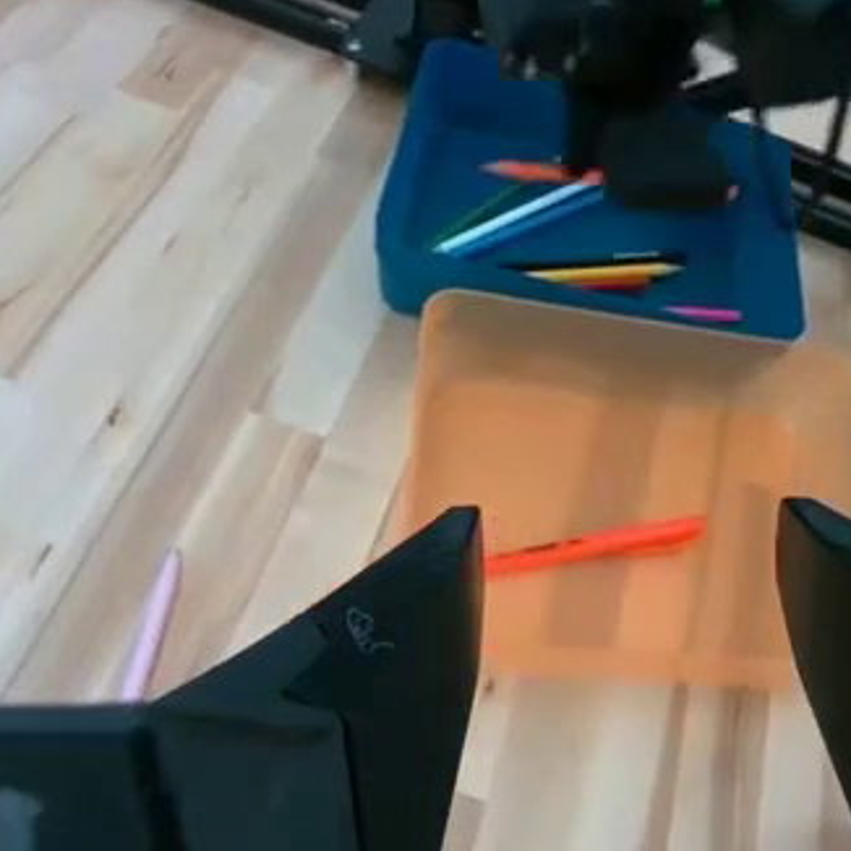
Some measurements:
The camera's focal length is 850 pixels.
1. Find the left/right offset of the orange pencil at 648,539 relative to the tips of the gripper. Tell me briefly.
Should be 4.4 cm right.
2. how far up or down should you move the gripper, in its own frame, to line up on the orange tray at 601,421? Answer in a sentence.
The up/down offset of the orange tray at 601,421 from the tool axis, in gripper coordinates, is 13.4 cm down.
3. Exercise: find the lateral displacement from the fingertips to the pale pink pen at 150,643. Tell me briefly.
About 18.9 cm left, I think.
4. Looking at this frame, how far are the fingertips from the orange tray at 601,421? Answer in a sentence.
It's 39.6 cm.
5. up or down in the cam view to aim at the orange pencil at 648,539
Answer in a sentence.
Go down to aim at the orange pencil at 648,539.
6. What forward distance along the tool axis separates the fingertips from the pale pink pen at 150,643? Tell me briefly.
Estimated 21.8 cm.
